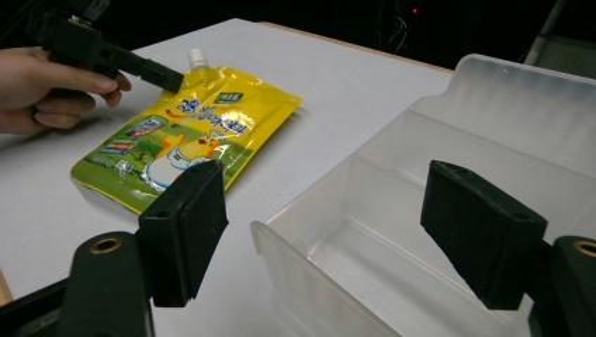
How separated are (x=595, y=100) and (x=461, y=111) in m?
0.083

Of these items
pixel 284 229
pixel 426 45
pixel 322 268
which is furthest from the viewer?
pixel 426 45

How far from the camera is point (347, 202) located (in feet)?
0.740

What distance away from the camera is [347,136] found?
0.322m

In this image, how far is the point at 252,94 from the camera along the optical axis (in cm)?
34.5

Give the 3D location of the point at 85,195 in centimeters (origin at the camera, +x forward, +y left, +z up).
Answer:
(26.7, 18.7, -2.4)

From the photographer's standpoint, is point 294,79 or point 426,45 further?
point 426,45

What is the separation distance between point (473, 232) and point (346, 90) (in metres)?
0.338

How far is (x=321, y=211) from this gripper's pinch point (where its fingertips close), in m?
0.095

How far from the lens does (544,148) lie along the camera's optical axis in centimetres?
23.8

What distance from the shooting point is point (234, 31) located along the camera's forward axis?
0.584 meters

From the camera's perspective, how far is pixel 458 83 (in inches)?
10.09

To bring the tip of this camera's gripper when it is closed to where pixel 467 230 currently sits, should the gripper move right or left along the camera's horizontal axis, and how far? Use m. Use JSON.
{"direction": "right", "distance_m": 0.037}

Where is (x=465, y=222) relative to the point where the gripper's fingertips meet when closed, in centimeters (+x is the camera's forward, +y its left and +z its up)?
(-3.0, -3.7, -0.8)

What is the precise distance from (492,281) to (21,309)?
99 mm

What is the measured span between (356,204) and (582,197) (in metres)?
0.138

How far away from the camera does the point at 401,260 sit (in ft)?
0.689

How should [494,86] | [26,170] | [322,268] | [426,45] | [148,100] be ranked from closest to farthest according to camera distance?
[322,268]
[494,86]
[26,170]
[148,100]
[426,45]

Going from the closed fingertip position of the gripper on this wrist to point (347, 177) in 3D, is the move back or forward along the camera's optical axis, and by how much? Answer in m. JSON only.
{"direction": "forward", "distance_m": 0.094}

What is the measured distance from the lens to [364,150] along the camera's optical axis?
0.220 metres

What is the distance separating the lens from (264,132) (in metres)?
0.301

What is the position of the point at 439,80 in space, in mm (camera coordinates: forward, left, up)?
(417, -194, 120)

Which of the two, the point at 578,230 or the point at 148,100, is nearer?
the point at 578,230

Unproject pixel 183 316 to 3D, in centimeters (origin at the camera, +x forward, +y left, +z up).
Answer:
(18.7, 7.0, -9.1)

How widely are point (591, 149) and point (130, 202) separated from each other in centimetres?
34.7

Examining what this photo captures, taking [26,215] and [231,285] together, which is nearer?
[231,285]

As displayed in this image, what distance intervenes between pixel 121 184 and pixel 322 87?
0.868ft
